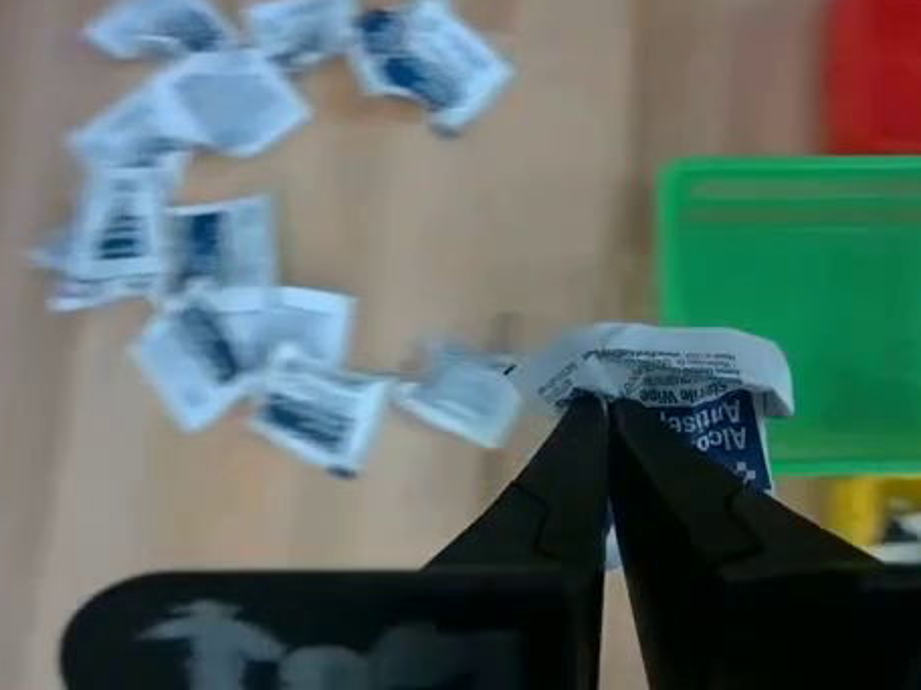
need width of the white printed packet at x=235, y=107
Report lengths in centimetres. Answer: around 5 centimetres
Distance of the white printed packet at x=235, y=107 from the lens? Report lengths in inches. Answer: around 11 inches
